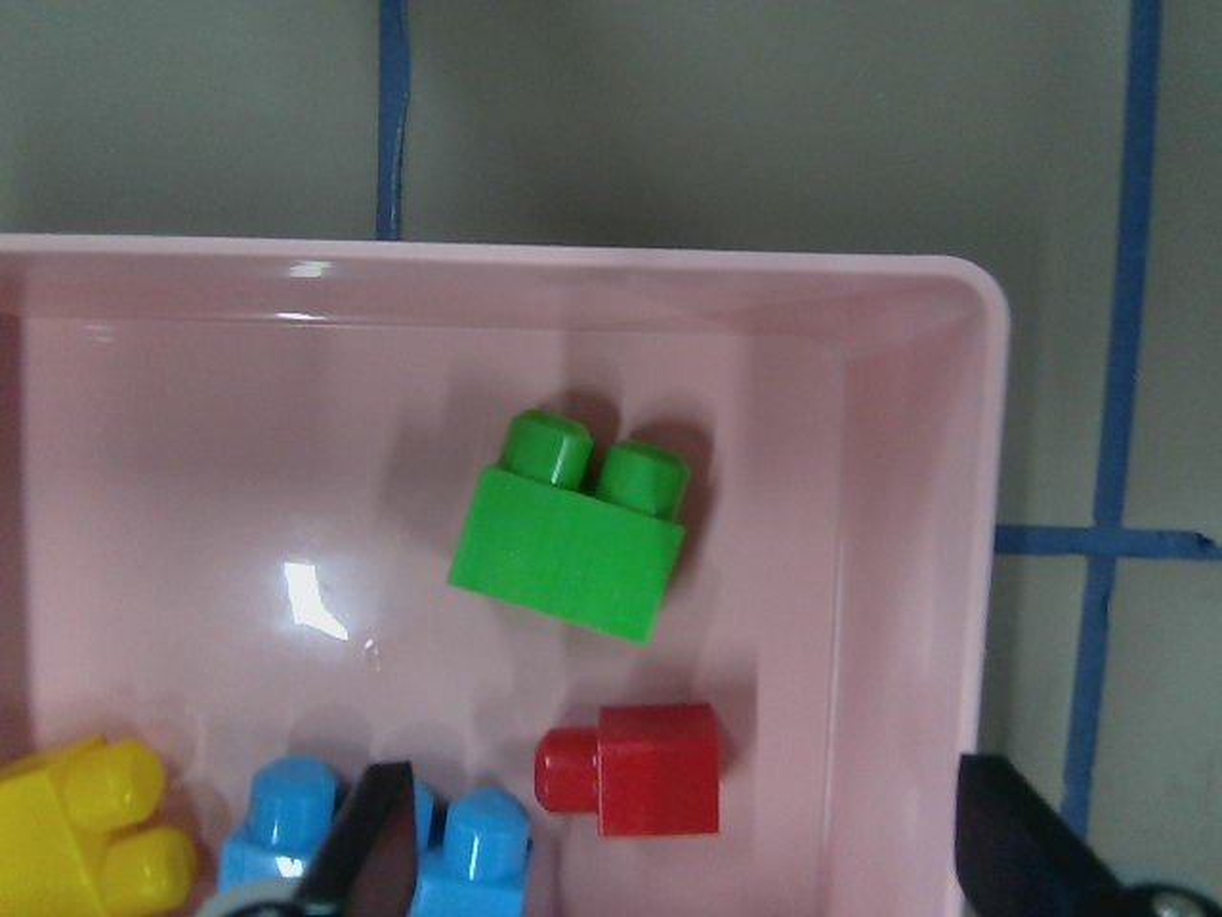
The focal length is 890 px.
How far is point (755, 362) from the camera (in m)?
0.300
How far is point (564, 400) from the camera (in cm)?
30.3
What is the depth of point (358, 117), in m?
0.298
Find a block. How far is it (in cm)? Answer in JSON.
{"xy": [558, 549], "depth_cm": 27.4}
